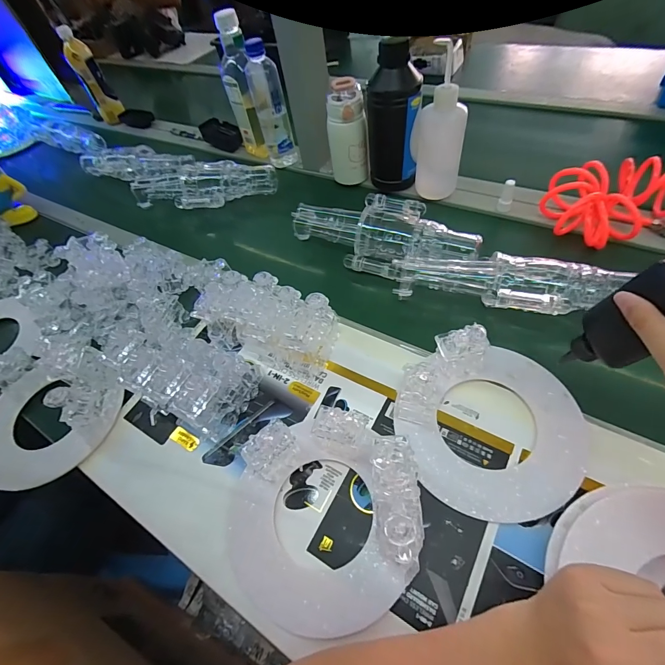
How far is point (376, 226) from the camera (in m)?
0.534
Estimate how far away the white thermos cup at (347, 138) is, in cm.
64.5
